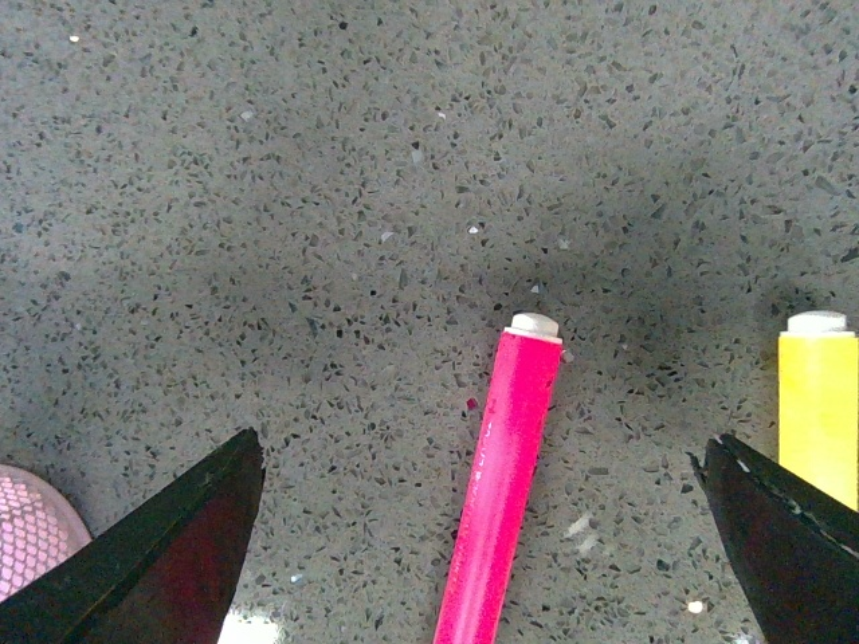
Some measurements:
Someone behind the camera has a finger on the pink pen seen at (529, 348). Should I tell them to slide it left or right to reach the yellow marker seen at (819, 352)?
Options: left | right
right
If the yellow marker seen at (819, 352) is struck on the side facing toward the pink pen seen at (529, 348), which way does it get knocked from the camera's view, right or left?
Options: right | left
right
